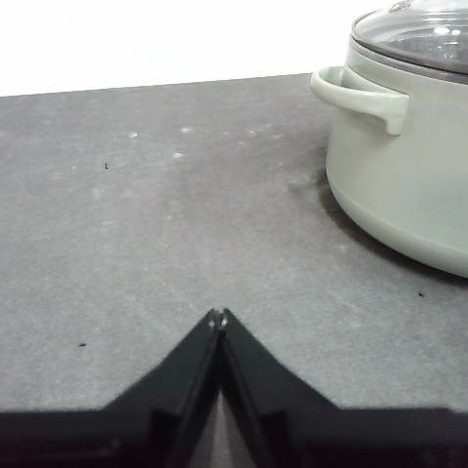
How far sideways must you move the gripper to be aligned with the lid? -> 0.198 m to the right
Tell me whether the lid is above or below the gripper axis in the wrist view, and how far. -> 0.090 m up
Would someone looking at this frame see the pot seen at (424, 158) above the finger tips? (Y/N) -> Y
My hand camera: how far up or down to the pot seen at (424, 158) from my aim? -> 0.022 m up
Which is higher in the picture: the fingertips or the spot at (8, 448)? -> the fingertips
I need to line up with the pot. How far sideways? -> 0.120 m to the right
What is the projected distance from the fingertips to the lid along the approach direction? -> 0.296 m
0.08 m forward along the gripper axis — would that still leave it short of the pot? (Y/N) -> Y
